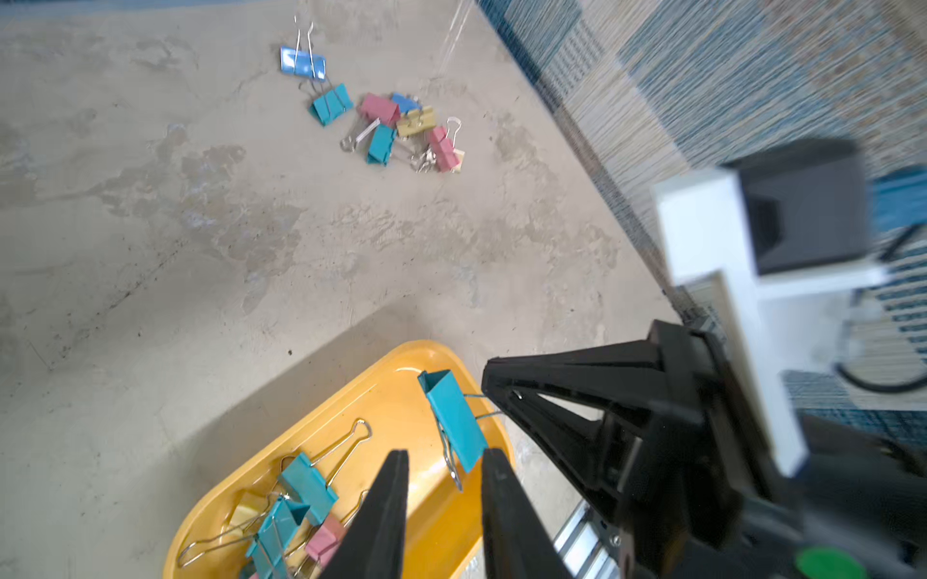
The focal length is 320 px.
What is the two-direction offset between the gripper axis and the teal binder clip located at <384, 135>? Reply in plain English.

Aligning the claw with the teal binder clip located at <384, 135> in the tool frame takes 8.1 centimetres left and 5.6 centimetres up.

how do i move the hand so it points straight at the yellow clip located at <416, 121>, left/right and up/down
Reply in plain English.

Needs 4.1 centimetres left and 7.1 centimetres up to point at the yellow clip located at <416, 121>.

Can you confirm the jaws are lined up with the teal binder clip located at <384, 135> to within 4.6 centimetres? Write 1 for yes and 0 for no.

0

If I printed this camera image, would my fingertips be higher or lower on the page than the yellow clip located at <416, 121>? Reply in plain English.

The fingertips are lower in the camera image.

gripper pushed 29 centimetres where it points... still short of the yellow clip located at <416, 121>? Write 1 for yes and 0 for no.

1

